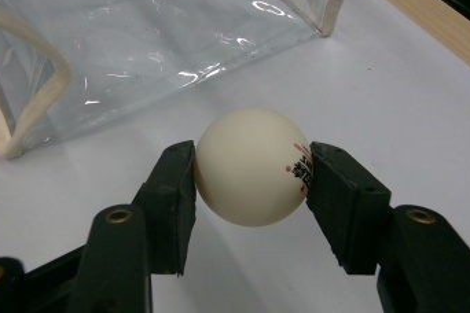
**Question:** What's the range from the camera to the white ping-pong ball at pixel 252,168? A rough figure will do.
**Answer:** Around 8 cm

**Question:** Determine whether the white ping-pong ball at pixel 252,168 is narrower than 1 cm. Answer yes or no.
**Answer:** No

